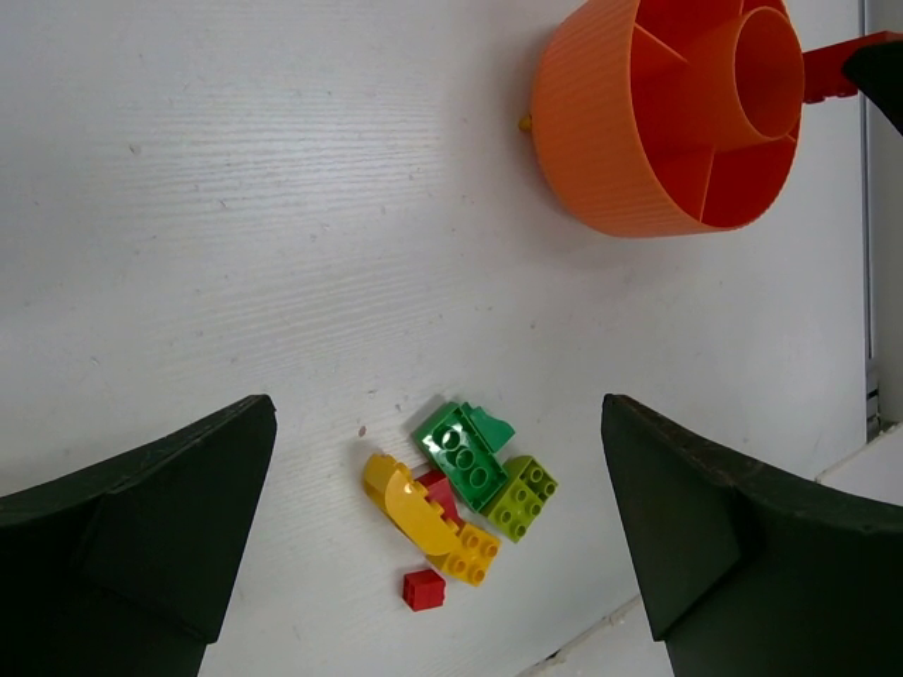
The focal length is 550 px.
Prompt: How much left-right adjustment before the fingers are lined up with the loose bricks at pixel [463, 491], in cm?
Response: right 1.1

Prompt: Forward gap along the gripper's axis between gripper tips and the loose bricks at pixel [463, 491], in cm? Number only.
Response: 5.9

